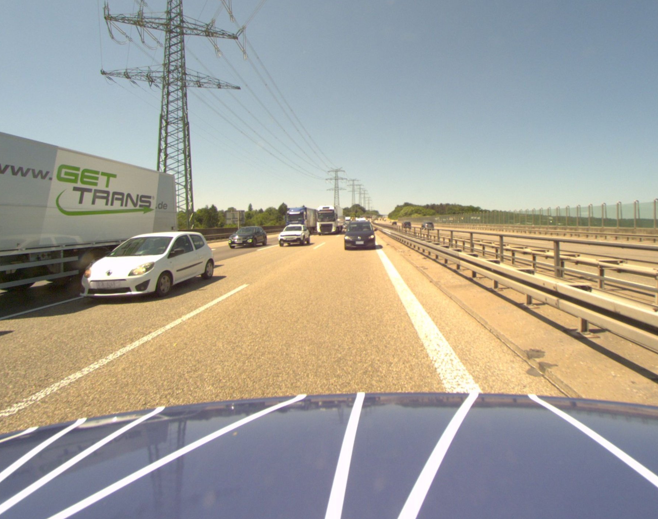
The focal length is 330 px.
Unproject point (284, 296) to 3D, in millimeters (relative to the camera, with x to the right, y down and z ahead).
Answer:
(-998, 844, 8100)

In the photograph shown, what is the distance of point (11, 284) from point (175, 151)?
7602cm

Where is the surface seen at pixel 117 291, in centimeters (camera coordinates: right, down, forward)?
(-434, 62, 752)

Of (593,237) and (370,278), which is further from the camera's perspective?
(593,237)

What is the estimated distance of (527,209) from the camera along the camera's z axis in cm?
4631

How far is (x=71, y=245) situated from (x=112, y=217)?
65.4 inches

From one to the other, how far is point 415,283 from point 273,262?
25.5ft

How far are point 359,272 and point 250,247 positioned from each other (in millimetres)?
16932

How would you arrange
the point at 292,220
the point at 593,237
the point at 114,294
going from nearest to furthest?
the point at 114,294 → the point at 593,237 → the point at 292,220

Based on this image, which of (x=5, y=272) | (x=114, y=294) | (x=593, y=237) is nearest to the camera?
(x=114, y=294)

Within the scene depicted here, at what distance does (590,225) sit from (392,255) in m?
30.2

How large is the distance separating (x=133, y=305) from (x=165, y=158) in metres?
79.3

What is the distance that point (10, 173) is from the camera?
7.40 metres

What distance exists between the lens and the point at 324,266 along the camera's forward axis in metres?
13.0

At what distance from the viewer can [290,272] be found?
1191cm

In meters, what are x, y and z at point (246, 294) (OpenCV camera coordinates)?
(-1.93, 0.82, 8.43)

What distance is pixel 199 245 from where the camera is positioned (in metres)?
10.4

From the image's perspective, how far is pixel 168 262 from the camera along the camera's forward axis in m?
8.36

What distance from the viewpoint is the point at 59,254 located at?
877 cm

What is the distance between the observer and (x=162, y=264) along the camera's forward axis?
26.9ft

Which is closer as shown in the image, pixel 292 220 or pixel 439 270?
pixel 439 270

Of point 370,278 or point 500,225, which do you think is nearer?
point 370,278

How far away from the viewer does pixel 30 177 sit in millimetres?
7901
